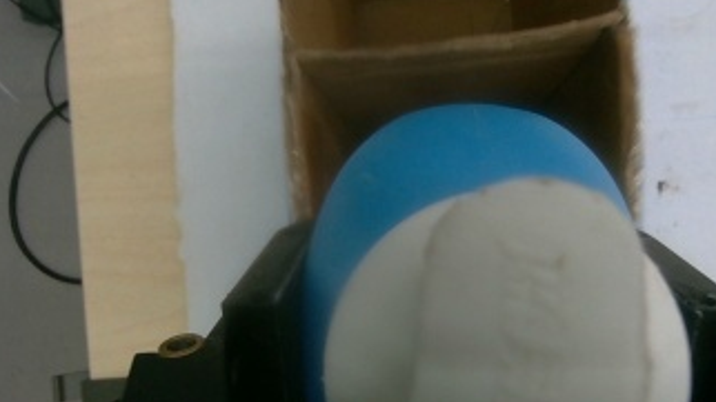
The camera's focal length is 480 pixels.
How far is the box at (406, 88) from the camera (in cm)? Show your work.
True span ≈ 10.0 cm
Edges: (284, 94), (633, 78)
Span in the image = √((633 - 284)² + (94 - 78)²) = 349 px
Distance from the camera = focal length · true span / span in the image = 480 · 10.0 / 349 = 13.8 cm
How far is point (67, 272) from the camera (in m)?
1.01
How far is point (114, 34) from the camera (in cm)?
33.3
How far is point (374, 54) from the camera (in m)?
0.14
